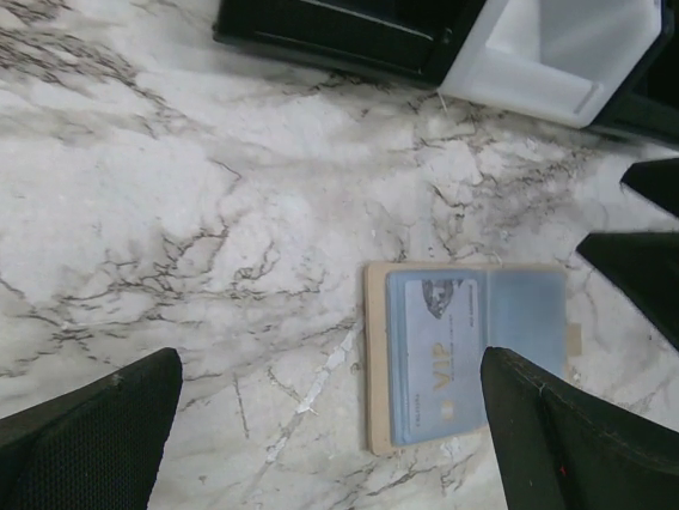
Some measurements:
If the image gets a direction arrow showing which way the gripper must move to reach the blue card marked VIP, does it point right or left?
right
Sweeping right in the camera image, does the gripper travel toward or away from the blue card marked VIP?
toward
